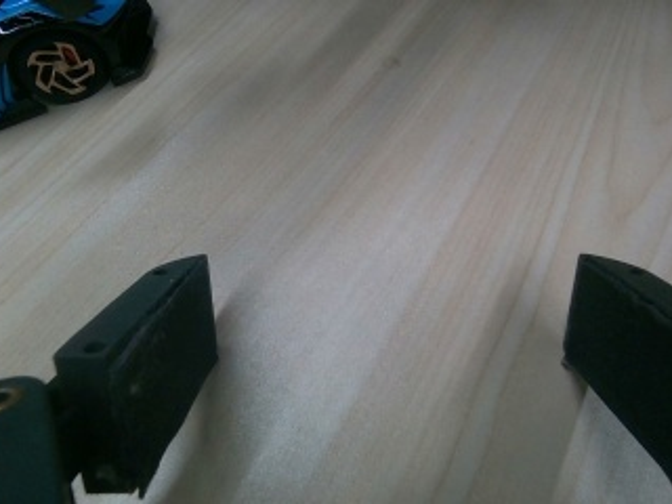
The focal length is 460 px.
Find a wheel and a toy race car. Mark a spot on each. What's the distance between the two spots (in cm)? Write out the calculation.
Wheel: at (59, 66), depth ≈ 12.7 cm
Toy race car: at (5, 57), depth ≈ 11.8 cm
Difference in the image plane ≈ 0.9 cm
Depth difference = 12.7 - 11.8 = 0.9 cm
Distance = √(difference in the image plane² + depth difference²) = √(0.9² + 0.9²) = 1.3 cm
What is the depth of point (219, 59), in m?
0.146
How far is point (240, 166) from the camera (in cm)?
12.5
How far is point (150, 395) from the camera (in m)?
0.066
